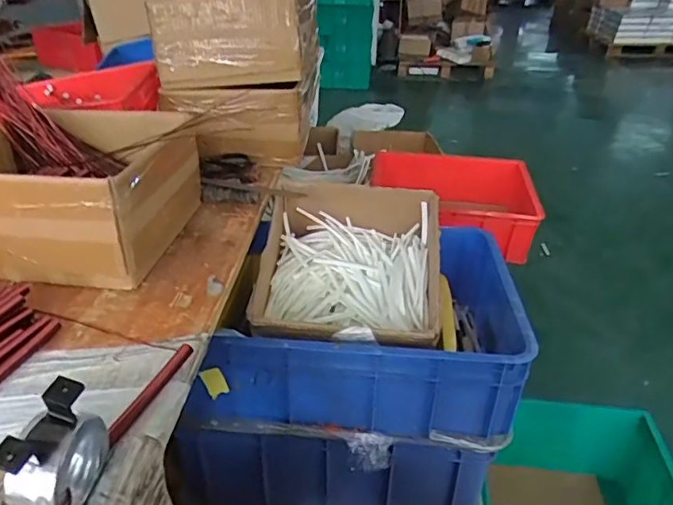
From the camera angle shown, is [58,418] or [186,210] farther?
[186,210]

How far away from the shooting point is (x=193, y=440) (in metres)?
0.980

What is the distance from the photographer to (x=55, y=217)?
2.409ft

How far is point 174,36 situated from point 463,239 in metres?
0.740

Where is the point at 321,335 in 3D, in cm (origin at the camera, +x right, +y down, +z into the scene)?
(-2.5, 13.2, 86.7)

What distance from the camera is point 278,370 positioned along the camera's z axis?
34.80 inches

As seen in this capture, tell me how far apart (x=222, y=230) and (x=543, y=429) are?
1.058m

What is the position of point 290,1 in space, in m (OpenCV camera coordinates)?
(-0.088, -0.480, 1.036)

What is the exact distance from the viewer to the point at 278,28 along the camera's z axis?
106.8 centimetres

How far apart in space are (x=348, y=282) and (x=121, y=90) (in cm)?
70.6

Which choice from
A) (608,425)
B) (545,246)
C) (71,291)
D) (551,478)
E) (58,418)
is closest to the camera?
(58,418)

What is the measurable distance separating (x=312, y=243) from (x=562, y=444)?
936 millimetres

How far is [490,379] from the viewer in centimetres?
85.1

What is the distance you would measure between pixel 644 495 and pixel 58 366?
1546 millimetres

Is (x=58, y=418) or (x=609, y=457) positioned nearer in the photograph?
(x=58, y=418)

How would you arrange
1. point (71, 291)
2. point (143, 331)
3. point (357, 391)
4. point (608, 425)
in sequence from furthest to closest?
point (608, 425) → point (357, 391) → point (71, 291) → point (143, 331)

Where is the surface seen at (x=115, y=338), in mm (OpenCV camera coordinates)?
(-293, 114, 706)

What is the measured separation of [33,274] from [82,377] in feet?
0.793

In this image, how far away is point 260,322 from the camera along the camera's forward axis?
0.873 metres

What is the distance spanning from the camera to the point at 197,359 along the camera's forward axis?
2.218ft

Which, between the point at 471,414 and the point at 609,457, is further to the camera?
the point at 609,457

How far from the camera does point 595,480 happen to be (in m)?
1.554

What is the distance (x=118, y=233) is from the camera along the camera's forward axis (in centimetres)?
74.5
